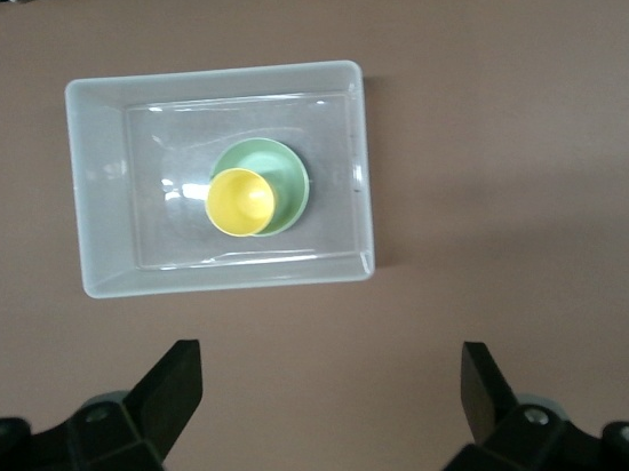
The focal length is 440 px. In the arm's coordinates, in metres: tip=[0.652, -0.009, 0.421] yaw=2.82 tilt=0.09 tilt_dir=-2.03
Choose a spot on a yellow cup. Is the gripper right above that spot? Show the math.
Yellow cup: at (239, 202)
Spot straight below the gripper: (348, 249)
Gap right in the image: about -0.125 m
Gap up in the image: about 0.064 m
Image right, in the arm's axes = (cos(yaw), sin(yaw)) = (cos(2.82), sin(2.82)) = (-0.949, 0.316)
Image up, in the arm's axes = (-sin(yaw), cos(yaw)) = (-0.316, -0.949)
Move = gap right * image right + gap up * image up = -0.125 * (-0.949, 0.316) + 0.064 * (-0.316, -0.949) = (0.098, -0.100) m
New position = tip + move = (0.652, -0.009) + (0.098, -0.100) = (0.750, -0.109) m
Distance to move = sqrt(0.098^2 + (-0.100)^2) = 0.140 m
Lined up (within 0.02 m)? 0.140 >= 0.02, so no
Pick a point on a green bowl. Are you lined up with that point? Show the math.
Green bowl: at (268, 157)
Spot straight below the gripper: (348, 249)
Gap right in the image: about -0.102 m
Gap up in the image: about 0.123 m
Image right, in the arm's axes = (cos(yaw), sin(yaw)) = (cos(2.82), sin(2.82)) = (-0.949, 0.316)
Image up, in the arm's axes = (-sin(yaw), cos(yaw)) = (-0.316, -0.949)
Move = gap right * image right + gap up * image up = -0.102 * (-0.949, 0.316) + 0.123 * (-0.316, -0.949) = (0.058, -0.149) m
New position = tip + move = (0.652, -0.009) + (0.058, -0.149) = (0.710, -0.158) m
Distance to move = sqrt(0.058^2 + (-0.149)^2) = 0.160 m
Lined up (within 0.02 m)? 0.160 >= 0.02, so no
